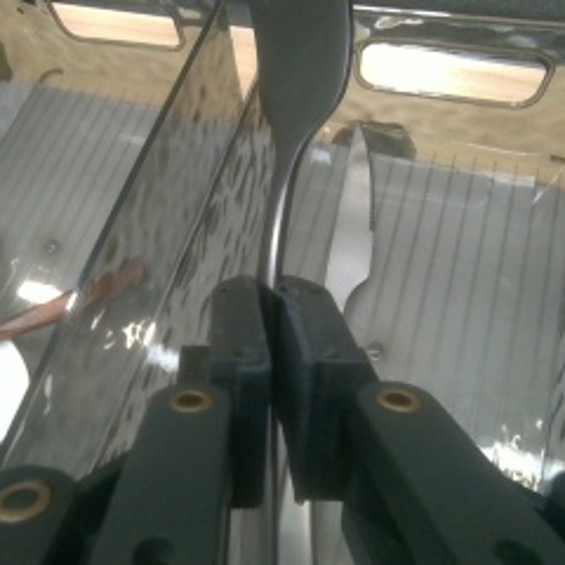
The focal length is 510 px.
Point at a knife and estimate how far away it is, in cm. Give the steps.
Location: (351, 253)
Endpoints: (337, 216), (373, 223)
Apparent span = sqrt((373 - 337)**2 + (223 - 216)**2) = 37 px
Real span ~ 1.9 cm
Distance from the camera = focal length * real span / apparent span = 510 * 1.9 / 37 = 26.2 cm
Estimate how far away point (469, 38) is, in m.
0.223
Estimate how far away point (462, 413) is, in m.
0.221
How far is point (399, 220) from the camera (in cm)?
26.2
